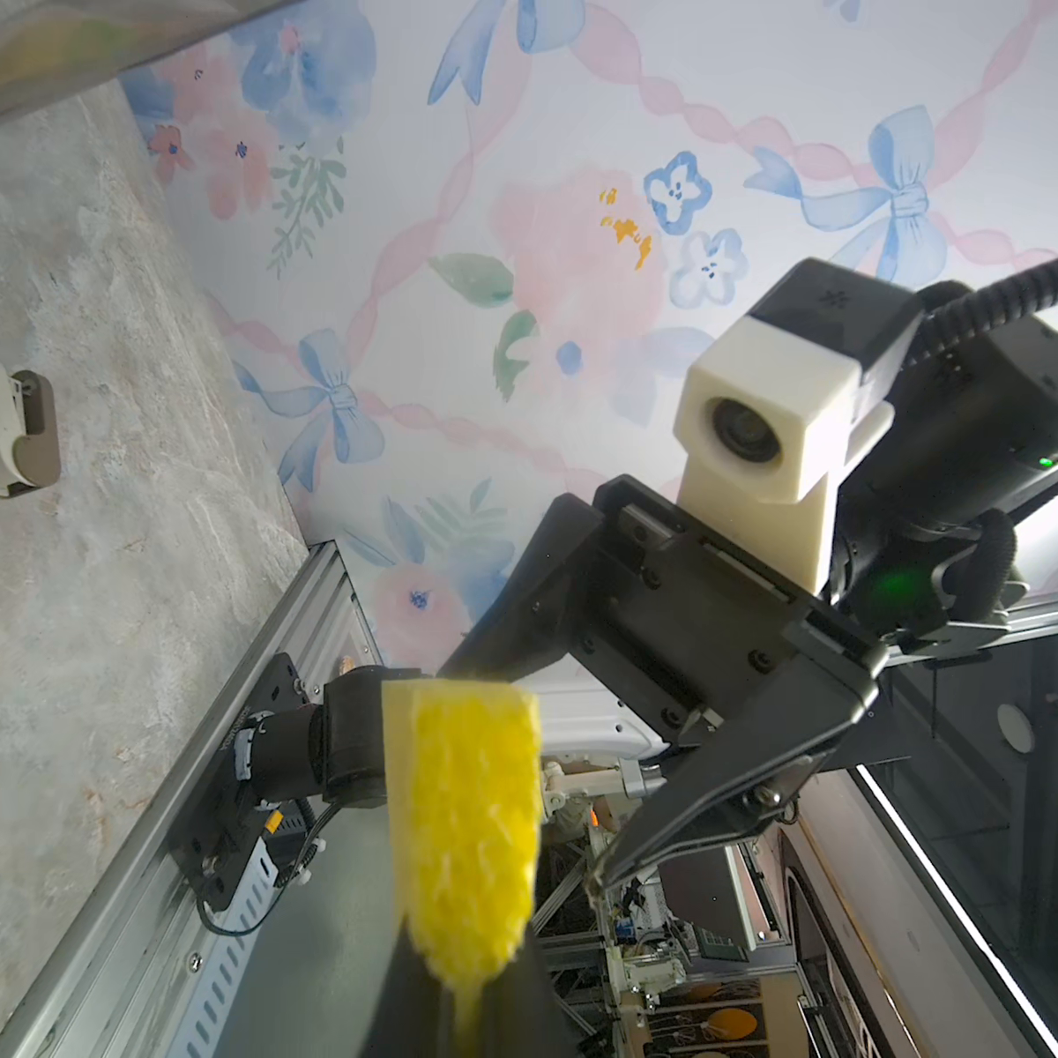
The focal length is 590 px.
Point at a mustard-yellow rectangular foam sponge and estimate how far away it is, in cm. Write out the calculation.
Location: (461, 733)
Edges: (392, 856), (537, 849)
Size in pixels = √((537 - 392)² + (856 - 849)²) = 145 px
Physical size ≈ 1.8 cm
Distance = focal length · physical size / size in pixels = 590 · 1.8 / 145 = 7.3 cm
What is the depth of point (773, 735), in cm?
15.9
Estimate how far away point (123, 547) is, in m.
0.394
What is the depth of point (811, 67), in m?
0.517
